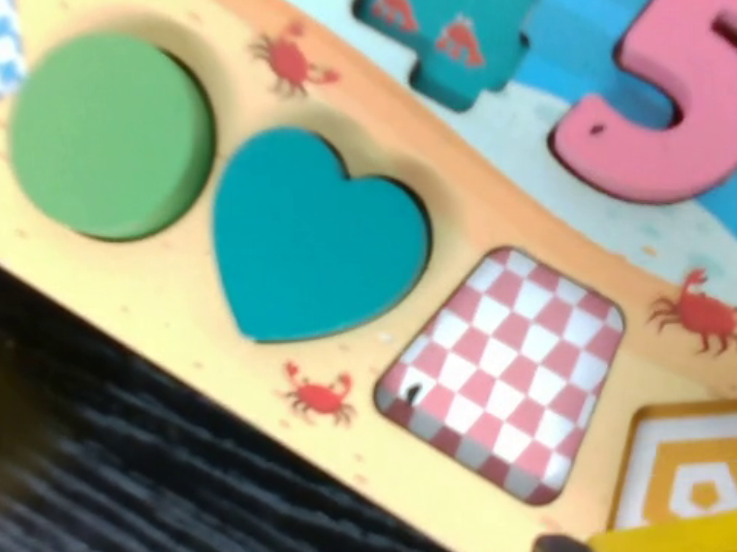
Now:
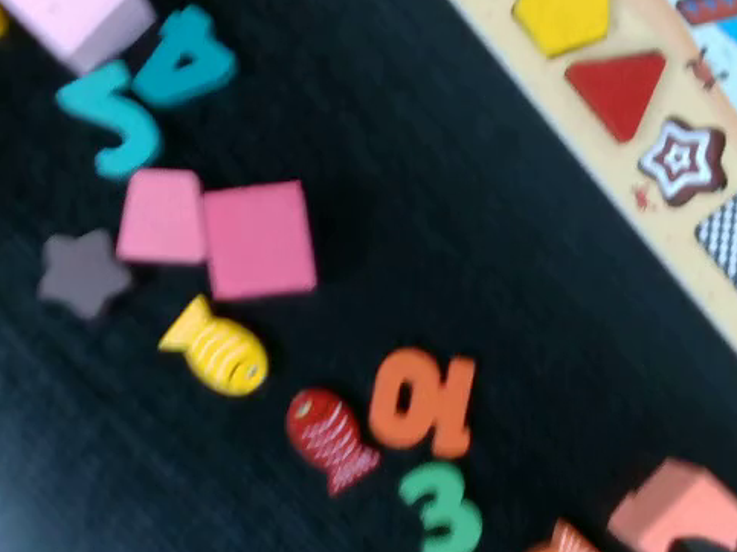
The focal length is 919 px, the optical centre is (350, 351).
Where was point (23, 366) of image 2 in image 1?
out of view
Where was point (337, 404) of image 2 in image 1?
out of view
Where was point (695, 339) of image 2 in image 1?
out of view
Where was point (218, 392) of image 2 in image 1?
out of view
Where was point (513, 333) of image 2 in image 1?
out of view
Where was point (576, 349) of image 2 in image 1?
out of view
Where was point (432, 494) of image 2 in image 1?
out of view
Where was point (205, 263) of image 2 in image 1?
out of view
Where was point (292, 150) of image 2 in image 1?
out of view
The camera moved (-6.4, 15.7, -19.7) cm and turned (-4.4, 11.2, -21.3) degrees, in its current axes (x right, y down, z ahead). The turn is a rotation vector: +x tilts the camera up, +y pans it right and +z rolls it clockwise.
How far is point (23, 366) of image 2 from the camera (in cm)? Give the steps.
In image 1: out of view, so can't triangulate
Estimated depth ~ 36.2 cm
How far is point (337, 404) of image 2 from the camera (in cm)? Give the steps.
In image 1: out of view, so can't triangulate
Estimated depth ~ 36.2 cm
